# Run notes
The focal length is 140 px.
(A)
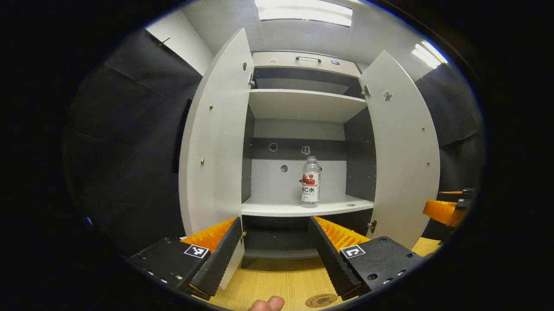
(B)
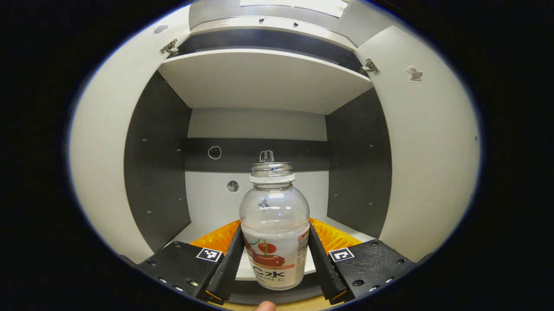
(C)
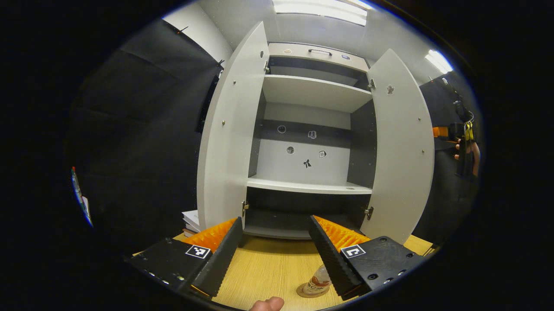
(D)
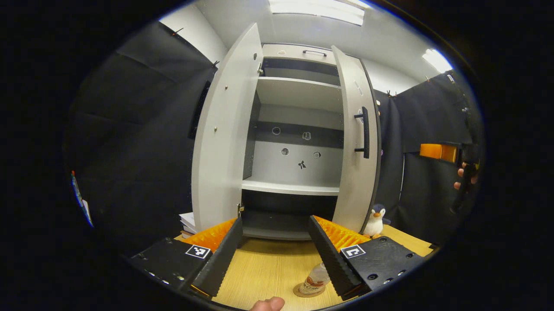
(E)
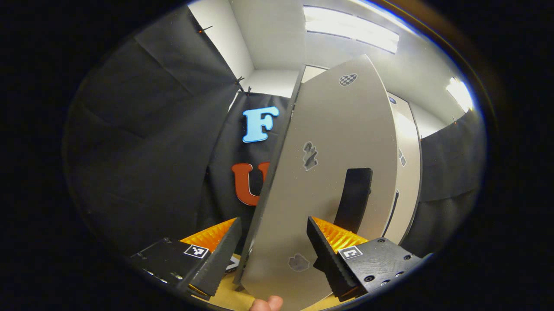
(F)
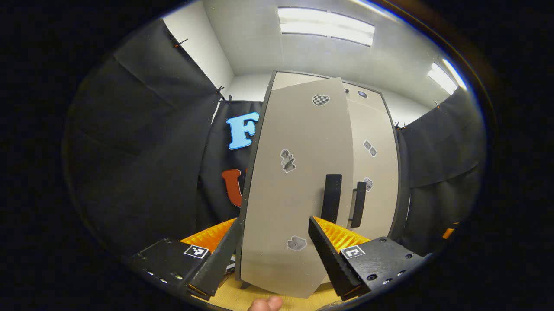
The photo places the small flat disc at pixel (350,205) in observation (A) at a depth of 42.6 cm.
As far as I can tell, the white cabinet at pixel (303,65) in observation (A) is 44.2 cm from the camera.
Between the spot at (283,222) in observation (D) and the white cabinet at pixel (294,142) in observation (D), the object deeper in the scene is the white cabinet at pixel (294,142) in observation (D).
